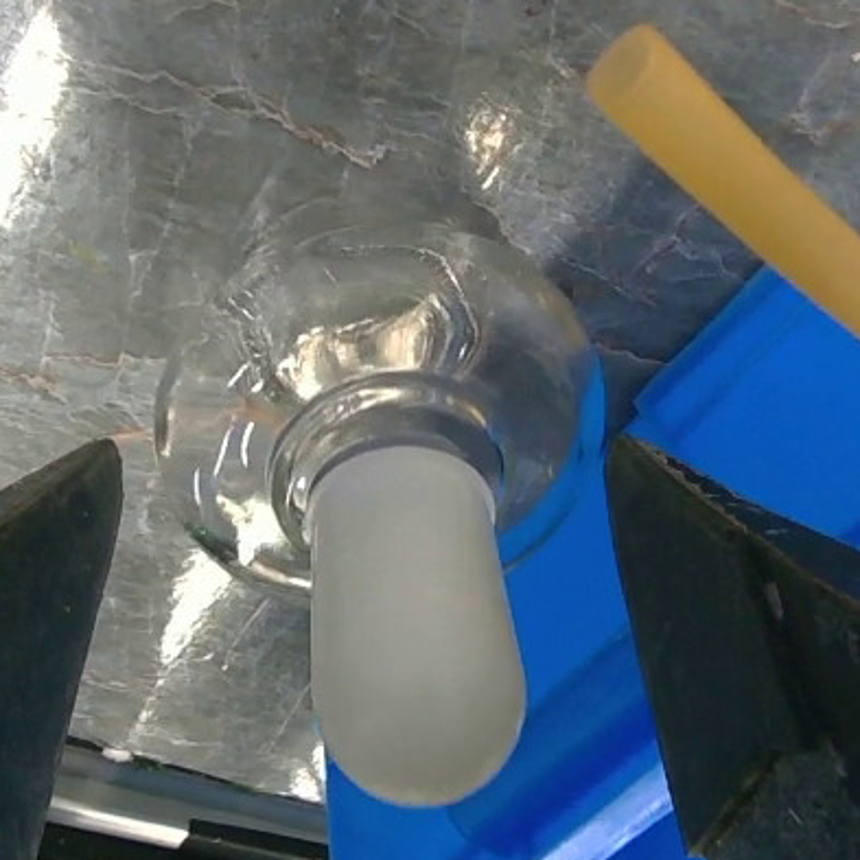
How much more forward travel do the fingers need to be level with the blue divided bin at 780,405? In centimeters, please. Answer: about 2.0 centimeters
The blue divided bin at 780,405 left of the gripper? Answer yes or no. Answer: no
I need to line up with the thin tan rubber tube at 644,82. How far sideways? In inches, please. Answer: right: 0.9 inches
